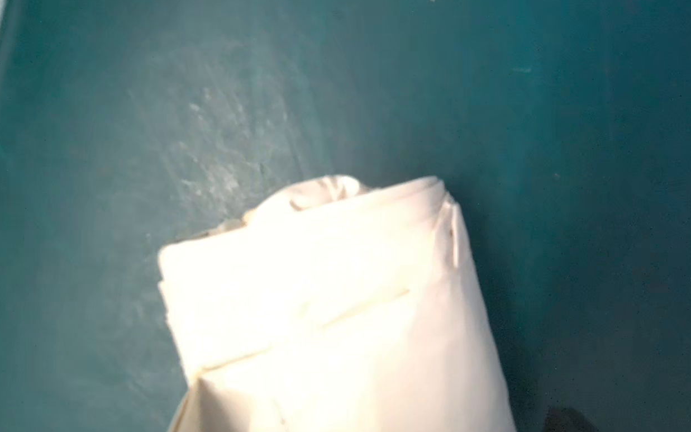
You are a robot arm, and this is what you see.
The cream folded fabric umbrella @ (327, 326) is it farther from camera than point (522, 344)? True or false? false
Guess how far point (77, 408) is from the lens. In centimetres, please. 11.7 cm
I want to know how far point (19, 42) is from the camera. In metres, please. 0.117 m
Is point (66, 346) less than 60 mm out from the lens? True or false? false
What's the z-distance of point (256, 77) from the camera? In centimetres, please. 10.8 cm
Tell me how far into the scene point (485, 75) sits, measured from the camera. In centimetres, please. 10.0 cm
